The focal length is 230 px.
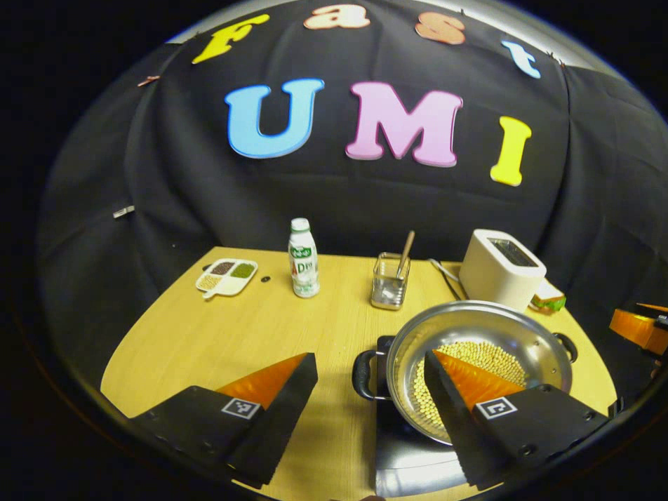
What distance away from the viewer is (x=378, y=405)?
0.23 meters

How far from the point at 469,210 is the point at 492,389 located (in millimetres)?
751

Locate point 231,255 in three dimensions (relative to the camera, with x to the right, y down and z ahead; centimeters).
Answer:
(-36.4, 1.9, 73.1)

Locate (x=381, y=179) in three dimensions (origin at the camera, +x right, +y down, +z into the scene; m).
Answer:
(0.141, -0.250, 0.654)

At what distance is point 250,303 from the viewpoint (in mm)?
517

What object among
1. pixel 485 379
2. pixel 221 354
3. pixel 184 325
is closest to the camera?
pixel 485 379

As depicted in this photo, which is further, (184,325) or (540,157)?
(540,157)

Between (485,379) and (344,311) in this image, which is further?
(344,311)

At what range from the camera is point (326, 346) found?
0.40 meters

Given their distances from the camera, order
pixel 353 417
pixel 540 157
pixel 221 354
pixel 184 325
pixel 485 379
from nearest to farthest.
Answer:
pixel 485 379 → pixel 353 417 → pixel 221 354 → pixel 184 325 → pixel 540 157

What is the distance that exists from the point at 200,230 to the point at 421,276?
0.80 meters

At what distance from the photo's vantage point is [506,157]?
547mm

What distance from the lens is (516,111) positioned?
43.2cm

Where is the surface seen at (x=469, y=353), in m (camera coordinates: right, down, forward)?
(0.213, 0.192, 0.278)

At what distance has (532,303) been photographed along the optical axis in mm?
407

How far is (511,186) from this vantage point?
599 mm

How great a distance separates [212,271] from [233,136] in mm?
484

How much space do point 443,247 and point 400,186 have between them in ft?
0.98

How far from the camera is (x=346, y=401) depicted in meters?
0.28

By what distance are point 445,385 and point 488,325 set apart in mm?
279

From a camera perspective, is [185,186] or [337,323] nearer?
[337,323]

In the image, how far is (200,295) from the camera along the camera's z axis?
20.89 inches

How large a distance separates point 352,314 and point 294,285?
0.16 metres
